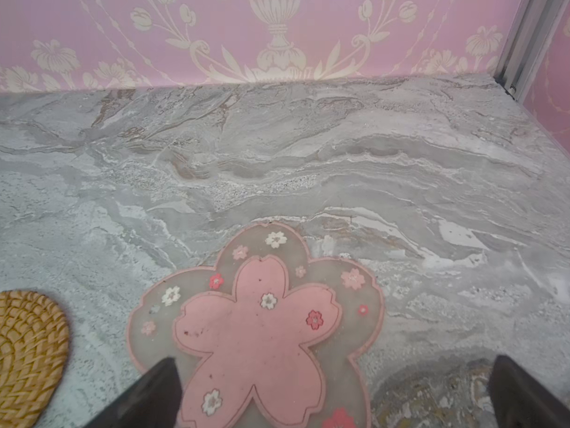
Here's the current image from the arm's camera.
range to the spot at pixel <482, 44>: 38.6 centimetres
range to the spot at pixel <319, 355>: 18.3 centimetres
the spot at pixel <0, 219> camera range: 28.2 centimetres
